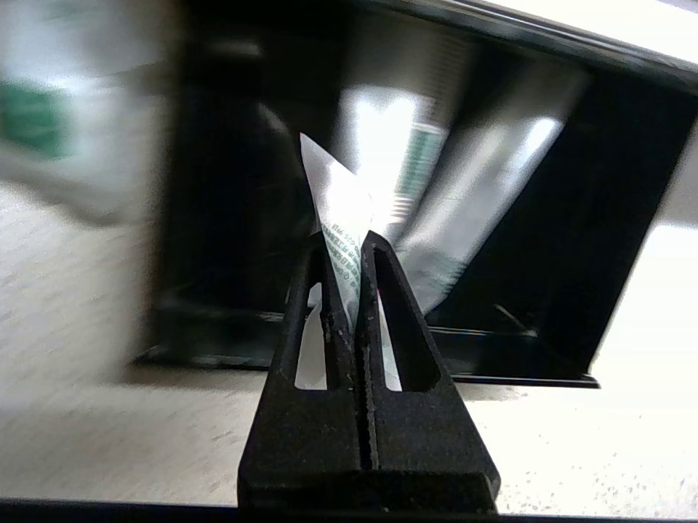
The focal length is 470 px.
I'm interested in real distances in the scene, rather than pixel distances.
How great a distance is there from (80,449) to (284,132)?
0.616ft

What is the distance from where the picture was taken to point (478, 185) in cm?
21.1

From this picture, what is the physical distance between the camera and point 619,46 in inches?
6.87

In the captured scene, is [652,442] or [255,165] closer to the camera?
[255,165]

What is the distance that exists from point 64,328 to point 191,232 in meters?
0.075

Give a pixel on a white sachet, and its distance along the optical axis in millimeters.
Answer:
(342, 211), 121 millimeters

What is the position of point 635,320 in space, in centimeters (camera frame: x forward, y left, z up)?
(30.3, -17.4, -3.6)

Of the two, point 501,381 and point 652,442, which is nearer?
point 501,381

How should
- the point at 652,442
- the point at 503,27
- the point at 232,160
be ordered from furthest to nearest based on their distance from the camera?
the point at 652,442, the point at 232,160, the point at 503,27

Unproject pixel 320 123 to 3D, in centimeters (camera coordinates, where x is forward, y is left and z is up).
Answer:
(20.2, 1.3, 5.9)

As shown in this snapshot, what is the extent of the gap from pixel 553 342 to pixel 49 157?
25.8 centimetres

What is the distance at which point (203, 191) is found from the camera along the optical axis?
20.6 cm

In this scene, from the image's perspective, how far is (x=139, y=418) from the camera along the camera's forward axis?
231 millimetres

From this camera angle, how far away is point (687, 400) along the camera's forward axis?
0.333 m

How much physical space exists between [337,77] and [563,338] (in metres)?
0.174

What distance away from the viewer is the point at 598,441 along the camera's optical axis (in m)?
0.325

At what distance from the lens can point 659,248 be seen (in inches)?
11.51

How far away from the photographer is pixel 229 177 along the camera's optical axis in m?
0.206
